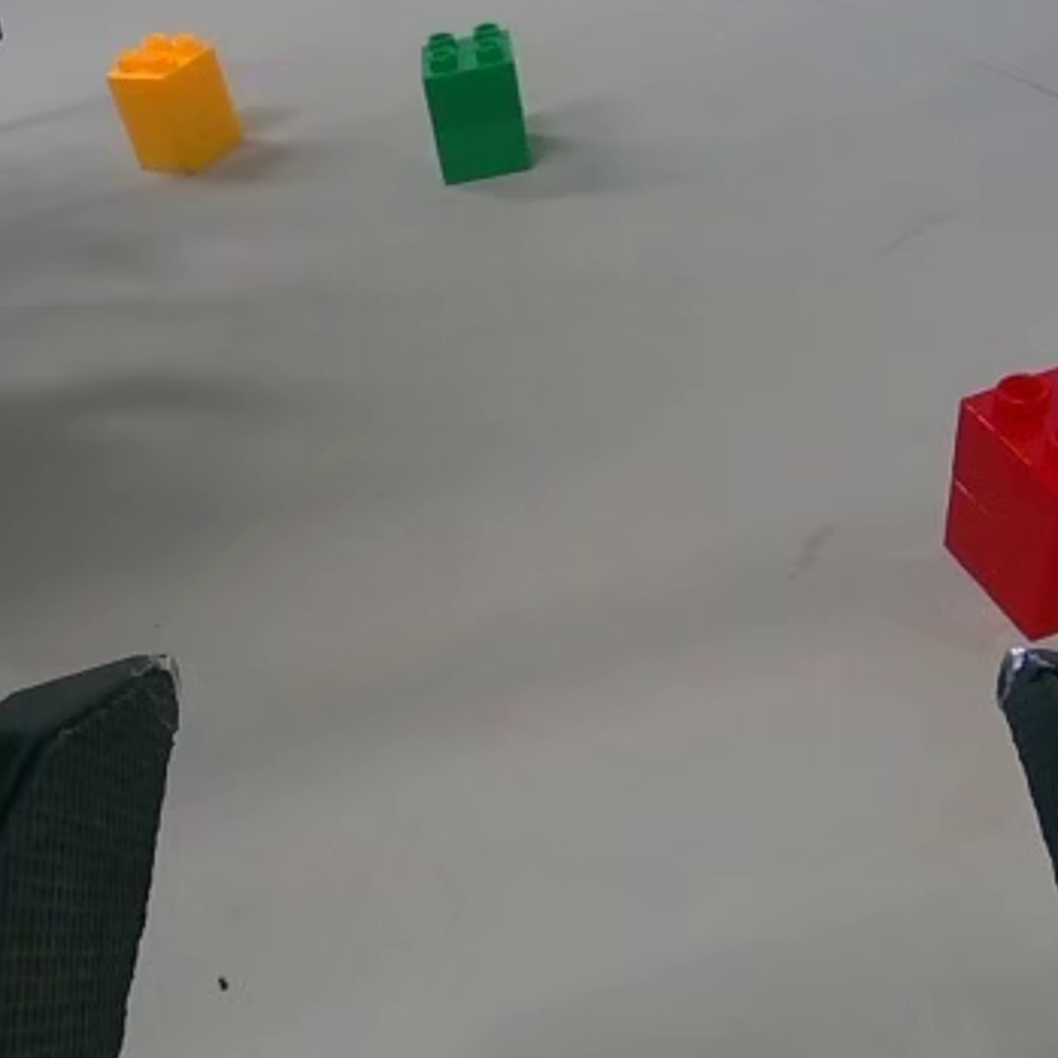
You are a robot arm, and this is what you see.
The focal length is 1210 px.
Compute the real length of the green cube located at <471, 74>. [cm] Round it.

4 centimeters.

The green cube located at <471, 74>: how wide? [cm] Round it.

3 centimeters.

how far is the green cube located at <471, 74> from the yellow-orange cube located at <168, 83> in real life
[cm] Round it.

12 centimeters.

